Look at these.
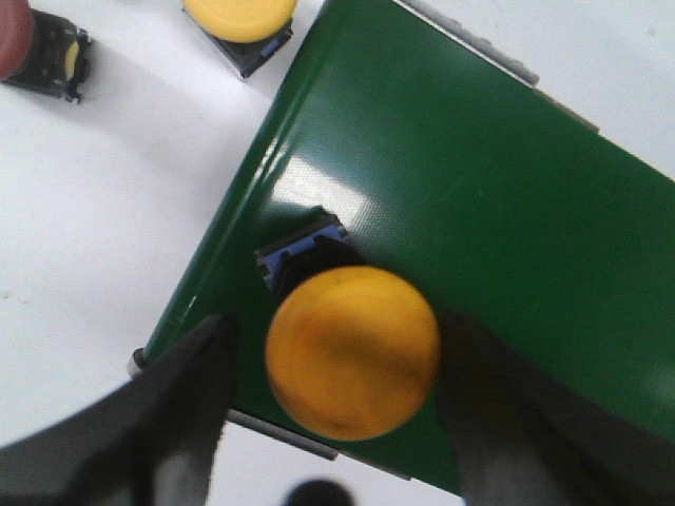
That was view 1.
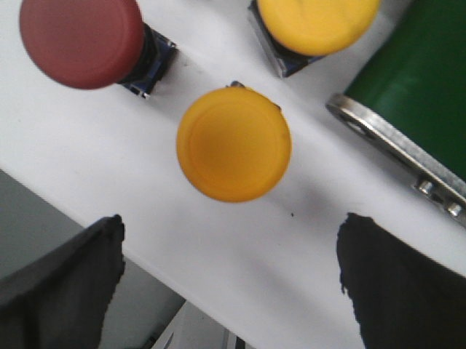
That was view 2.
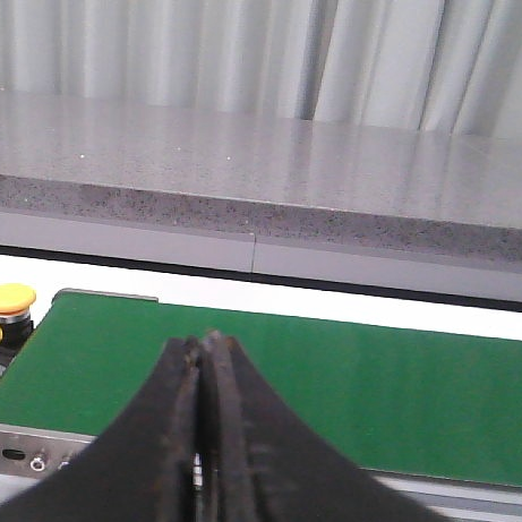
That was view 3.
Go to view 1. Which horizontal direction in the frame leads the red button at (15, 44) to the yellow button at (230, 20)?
right
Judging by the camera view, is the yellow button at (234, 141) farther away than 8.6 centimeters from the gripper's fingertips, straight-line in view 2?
No
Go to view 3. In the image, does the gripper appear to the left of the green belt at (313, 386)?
Yes
